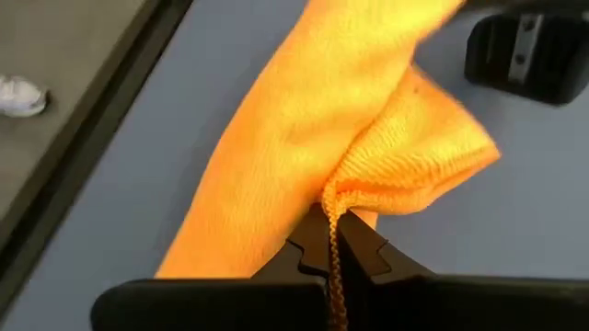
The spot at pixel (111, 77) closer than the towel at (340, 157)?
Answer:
No.
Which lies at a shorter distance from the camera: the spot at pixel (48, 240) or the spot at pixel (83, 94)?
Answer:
The spot at pixel (48, 240).
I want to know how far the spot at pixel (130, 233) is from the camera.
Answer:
12.5 centimetres.
